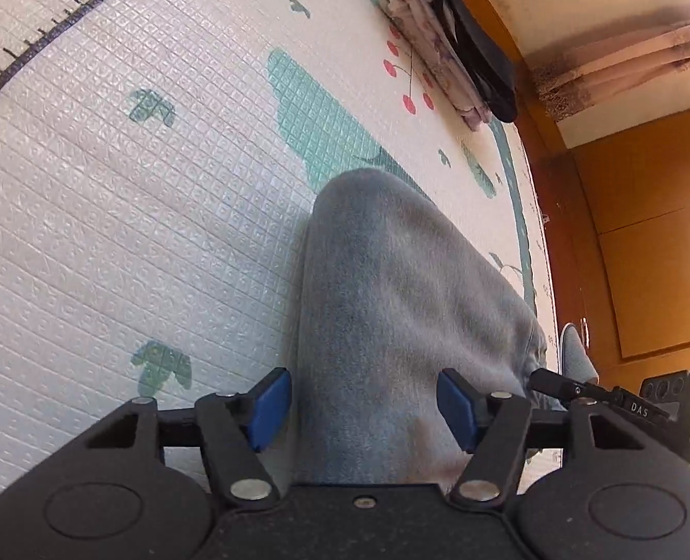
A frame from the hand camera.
farther from lens, point <527, 84> or point <683, 253>: point <527, 84>
point <528, 212> depth from viewpoint (m): 0.71
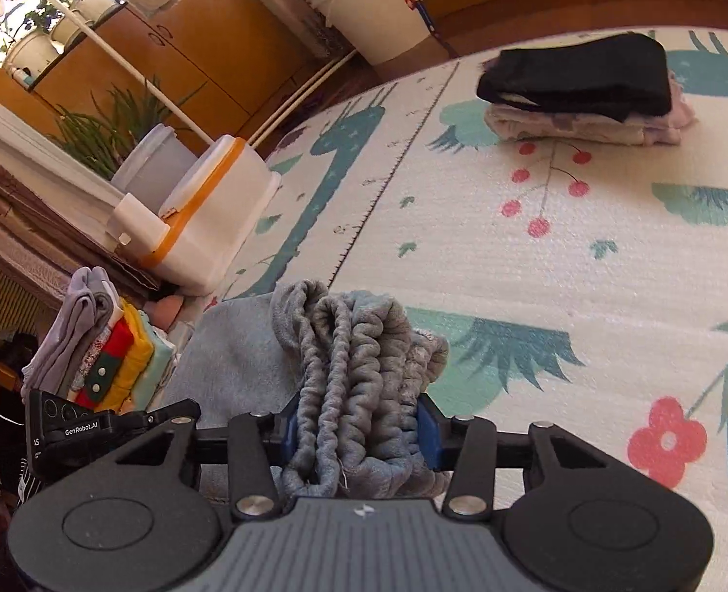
farther from lens, point <321, 158> or point <246, 473>: point <321, 158>
point <111, 420> depth from viewpoint (m): 0.20
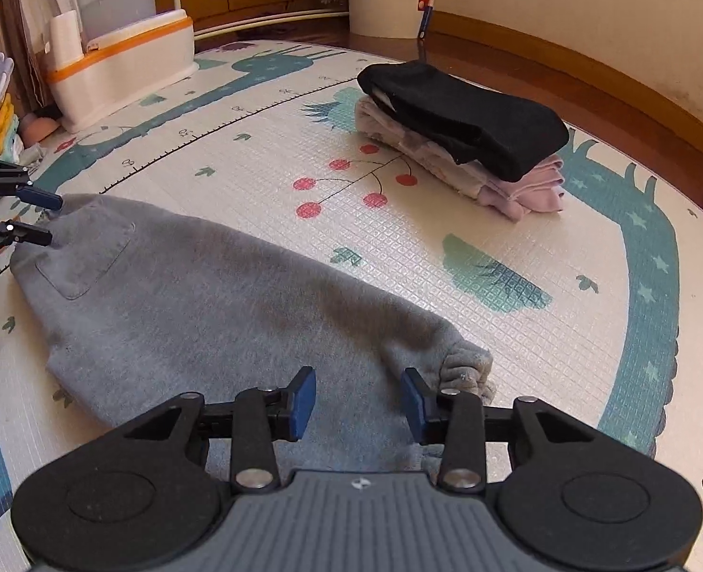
farther from lens, point <333, 341> or point <586, 43>: point <586, 43>
point <606, 388> depth from viewpoint (m): 0.21
